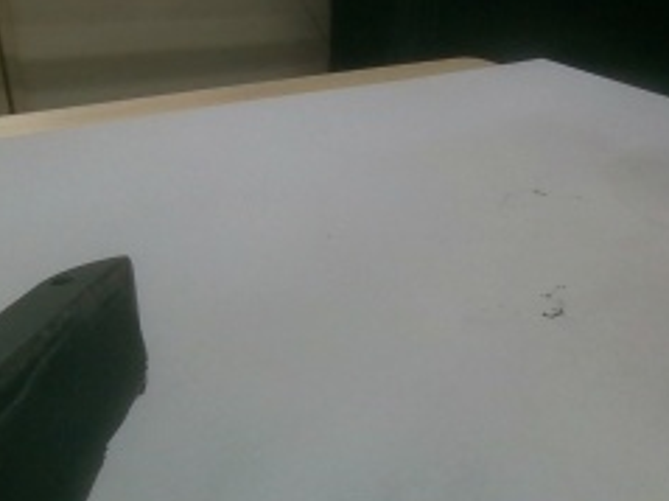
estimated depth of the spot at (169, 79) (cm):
163
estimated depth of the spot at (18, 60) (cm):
140
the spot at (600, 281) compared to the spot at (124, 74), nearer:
spot at (600, 281)
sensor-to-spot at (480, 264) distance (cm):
30
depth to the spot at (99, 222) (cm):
31
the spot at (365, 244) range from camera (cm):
31
